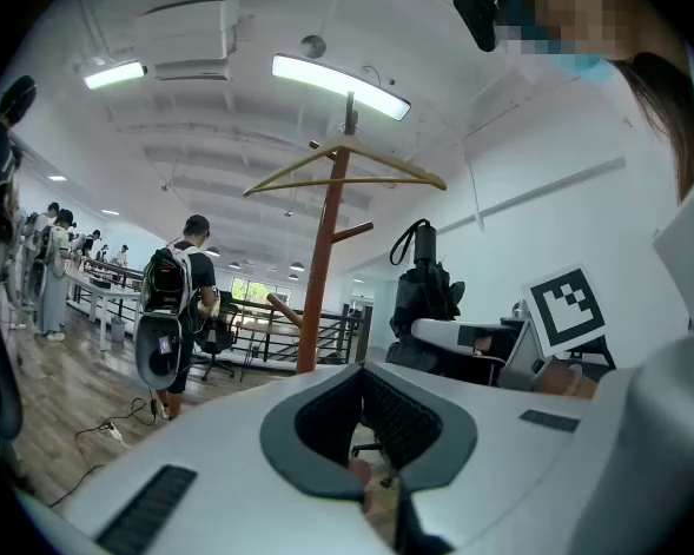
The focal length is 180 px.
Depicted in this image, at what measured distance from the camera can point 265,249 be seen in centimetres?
474.5

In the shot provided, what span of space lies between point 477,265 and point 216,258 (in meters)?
5.72

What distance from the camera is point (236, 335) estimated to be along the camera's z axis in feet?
6.84

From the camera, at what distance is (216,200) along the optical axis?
11.755ft

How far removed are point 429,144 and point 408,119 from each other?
0.47 metres

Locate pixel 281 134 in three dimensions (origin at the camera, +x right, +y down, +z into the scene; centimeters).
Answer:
(-91.6, -193.7, 197.7)

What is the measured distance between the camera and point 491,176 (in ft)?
3.84

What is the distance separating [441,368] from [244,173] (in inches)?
156.95

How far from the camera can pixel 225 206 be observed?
382.0cm

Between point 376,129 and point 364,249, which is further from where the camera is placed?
point 364,249

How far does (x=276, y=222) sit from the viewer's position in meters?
4.43

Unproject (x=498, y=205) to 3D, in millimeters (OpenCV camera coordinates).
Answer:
(1235, -597, 1117)

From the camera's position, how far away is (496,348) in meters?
0.11

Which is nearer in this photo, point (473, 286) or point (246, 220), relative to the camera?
point (473, 286)

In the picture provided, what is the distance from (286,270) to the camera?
15.666ft

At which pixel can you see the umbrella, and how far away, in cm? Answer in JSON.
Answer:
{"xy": [423, 299], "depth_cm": 18.8}

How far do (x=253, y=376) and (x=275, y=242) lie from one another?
11.650 feet

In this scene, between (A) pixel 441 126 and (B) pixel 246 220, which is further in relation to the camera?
(B) pixel 246 220

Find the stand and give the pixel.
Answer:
[324, 276]
